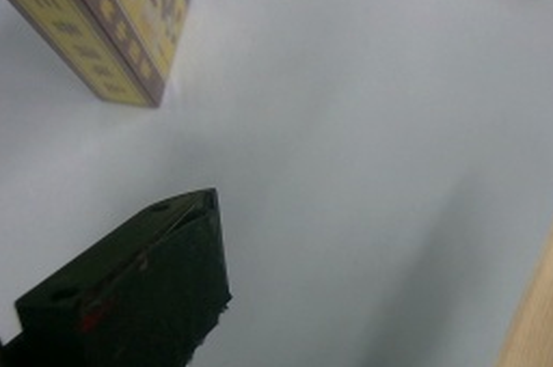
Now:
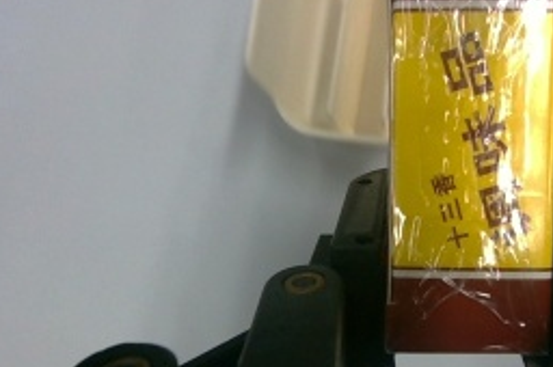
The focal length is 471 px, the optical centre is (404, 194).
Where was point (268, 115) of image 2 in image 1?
out of view
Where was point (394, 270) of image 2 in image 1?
out of view
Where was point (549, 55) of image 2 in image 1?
moved
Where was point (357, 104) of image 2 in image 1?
out of view
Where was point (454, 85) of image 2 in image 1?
out of view
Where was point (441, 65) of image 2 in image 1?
out of view
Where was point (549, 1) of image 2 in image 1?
moved
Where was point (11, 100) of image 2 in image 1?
out of view
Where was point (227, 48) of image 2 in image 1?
out of view
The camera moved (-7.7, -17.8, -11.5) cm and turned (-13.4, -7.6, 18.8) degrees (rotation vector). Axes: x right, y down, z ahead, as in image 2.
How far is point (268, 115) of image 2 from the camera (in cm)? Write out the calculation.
In image 1: out of view, so can't triangulate
Depth ≈ 32.2 cm
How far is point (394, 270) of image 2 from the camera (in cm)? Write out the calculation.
In image 1: out of view, so can't triangulate
Depth ≈ 7.7 cm
